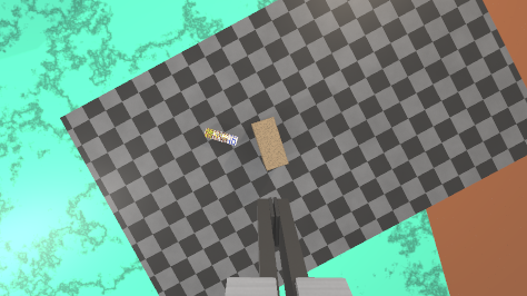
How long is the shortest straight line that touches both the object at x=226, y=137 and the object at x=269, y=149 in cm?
approximately 2.5cm

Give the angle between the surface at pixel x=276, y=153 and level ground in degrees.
approximately 0 deg

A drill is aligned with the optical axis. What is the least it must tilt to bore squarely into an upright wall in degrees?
approximately 82 deg

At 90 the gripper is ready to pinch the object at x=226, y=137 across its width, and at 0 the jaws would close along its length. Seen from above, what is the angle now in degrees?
approximately 17 deg

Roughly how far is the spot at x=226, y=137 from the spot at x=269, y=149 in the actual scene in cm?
approximately 7.3cm

